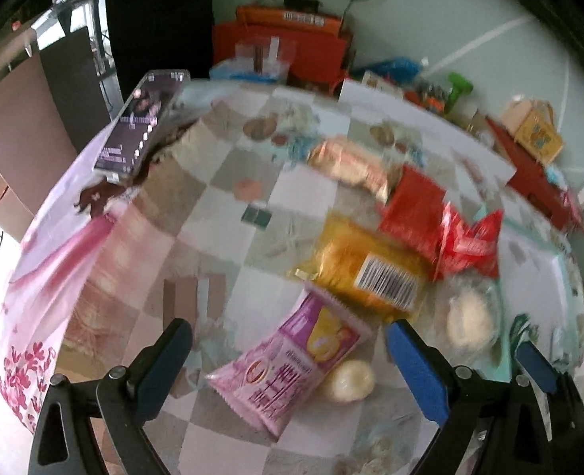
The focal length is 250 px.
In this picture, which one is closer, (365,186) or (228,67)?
(365,186)

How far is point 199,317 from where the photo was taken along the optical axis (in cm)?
17.0

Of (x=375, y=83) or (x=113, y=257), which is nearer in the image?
(x=113, y=257)

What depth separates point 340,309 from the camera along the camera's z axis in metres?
0.168

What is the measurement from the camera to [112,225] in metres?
0.192

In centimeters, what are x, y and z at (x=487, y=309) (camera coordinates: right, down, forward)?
(16.8, 5.8, 15.3)

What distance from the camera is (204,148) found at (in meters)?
0.240

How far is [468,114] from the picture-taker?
531 mm

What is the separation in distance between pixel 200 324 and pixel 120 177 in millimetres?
188

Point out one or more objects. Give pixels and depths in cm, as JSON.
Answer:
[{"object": "dark phone-like box", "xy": [142, 127], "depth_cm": 23.1}, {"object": "pink packet", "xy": [290, 371], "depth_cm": 13.0}, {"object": "small round bun", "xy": [349, 380], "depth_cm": 13.1}, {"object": "yellow packet", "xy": [365, 272], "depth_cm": 16.7}]

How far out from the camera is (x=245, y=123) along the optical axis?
28.8 centimetres

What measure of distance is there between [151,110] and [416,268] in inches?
12.93

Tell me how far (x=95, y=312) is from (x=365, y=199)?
0.883 feet

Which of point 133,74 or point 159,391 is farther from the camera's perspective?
point 133,74

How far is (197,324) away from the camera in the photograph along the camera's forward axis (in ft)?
0.548

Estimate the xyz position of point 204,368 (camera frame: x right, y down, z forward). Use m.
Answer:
(-0.064, 0.095, 0.151)

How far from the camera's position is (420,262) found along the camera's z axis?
7.01 inches

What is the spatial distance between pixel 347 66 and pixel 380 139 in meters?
0.249
